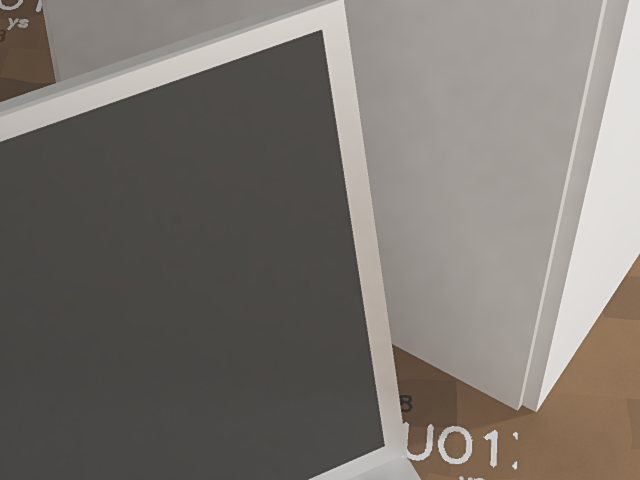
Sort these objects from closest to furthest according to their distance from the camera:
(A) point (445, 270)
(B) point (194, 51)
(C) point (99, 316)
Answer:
(B) point (194, 51), (C) point (99, 316), (A) point (445, 270)

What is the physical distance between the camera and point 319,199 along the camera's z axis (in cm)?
54.7

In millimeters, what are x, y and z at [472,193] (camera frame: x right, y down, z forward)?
(55, -17, 572)

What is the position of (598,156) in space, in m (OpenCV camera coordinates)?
(0.094, -0.028, 0.533)

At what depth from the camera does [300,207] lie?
0.55 metres

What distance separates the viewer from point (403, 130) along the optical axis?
569 millimetres

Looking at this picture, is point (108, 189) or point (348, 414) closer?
point (108, 189)

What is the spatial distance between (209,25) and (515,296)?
15.4 centimetres

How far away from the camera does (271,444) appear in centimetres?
59.5

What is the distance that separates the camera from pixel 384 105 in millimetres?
565

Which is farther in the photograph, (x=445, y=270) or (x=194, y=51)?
(x=445, y=270)

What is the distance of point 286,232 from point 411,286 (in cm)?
10.3

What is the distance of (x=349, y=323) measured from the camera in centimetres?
58.2

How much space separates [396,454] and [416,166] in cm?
12.2

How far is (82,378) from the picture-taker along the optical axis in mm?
541

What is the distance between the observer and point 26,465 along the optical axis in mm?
549

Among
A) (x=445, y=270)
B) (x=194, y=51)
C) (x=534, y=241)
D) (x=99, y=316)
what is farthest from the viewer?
(x=445, y=270)

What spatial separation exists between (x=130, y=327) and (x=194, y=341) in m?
0.03

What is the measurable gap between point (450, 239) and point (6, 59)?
283mm

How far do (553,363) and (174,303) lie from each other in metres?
0.18

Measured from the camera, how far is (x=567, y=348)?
25.70 inches

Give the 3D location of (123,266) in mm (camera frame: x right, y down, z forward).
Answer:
(-65, 9, 526)

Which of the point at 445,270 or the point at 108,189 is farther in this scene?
the point at 445,270
